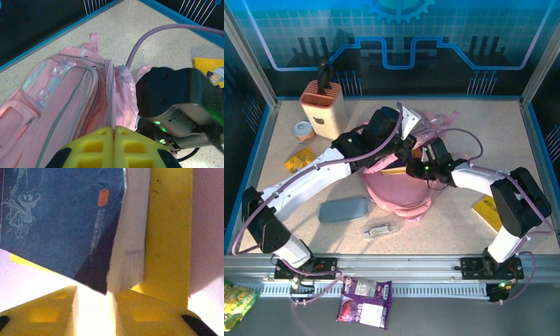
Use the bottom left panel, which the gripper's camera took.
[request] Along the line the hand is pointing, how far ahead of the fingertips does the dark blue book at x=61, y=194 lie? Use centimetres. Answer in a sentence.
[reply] In the pointing direction, the distance still to close between the jaws and the dark blue book at x=61, y=194 is 2.9 centimetres.
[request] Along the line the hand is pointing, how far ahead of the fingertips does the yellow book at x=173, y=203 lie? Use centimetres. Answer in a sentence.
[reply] In the pointing direction, the distance still to close between the jaws and the yellow book at x=173, y=203 is 2.1 centimetres.
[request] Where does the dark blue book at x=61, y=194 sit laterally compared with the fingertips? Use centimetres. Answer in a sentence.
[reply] The sideways correction needed to align the end effector with the dark blue book at x=61, y=194 is 1.7 centimetres to the left.
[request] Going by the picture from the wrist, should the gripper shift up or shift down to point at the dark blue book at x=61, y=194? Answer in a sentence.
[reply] For the jaws to point directly at the dark blue book at x=61, y=194, the camera frame direction is up.
